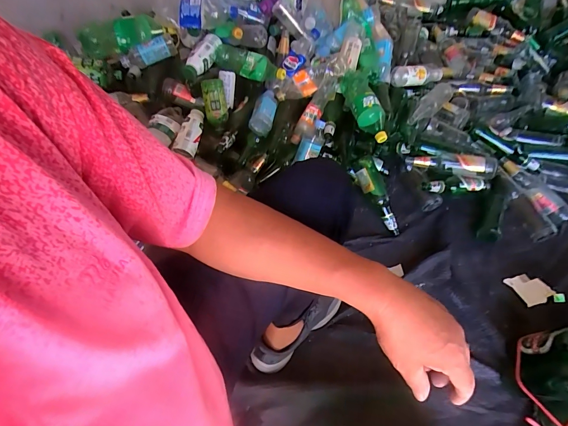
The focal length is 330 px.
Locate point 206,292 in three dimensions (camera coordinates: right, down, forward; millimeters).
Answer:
(-103, 105, 440)

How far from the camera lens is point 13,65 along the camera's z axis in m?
0.208

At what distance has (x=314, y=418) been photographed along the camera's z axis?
0.722 m

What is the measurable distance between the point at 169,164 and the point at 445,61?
129.5 centimetres

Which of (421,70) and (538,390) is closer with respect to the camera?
(538,390)

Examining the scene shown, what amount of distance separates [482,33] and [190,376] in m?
1.671

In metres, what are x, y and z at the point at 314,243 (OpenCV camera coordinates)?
(0.034, 0.034, 0.371)

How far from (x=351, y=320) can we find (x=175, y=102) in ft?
2.706

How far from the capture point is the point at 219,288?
43.6cm

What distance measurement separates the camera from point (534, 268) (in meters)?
0.945

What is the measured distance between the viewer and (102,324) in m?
0.210

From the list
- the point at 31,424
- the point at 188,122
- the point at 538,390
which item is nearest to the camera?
the point at 31,424

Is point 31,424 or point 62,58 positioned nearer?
point 31,424

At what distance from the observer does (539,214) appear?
0.993 metres

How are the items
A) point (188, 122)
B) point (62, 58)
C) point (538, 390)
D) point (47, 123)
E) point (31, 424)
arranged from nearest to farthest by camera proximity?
point (31, 424), point (47, 123), point (62, 58), point (538, 390), point (188, 122)

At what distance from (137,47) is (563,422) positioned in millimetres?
1396

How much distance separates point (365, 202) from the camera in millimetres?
1060

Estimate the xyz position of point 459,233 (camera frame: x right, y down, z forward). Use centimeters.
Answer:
(54.8, 6.5, 103.9)

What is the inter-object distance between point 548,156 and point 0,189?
1455 millimetres

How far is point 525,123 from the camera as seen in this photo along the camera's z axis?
4.017ft

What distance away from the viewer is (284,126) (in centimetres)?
93.6

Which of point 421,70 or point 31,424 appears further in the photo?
point 421,70

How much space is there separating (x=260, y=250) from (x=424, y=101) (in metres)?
0.893
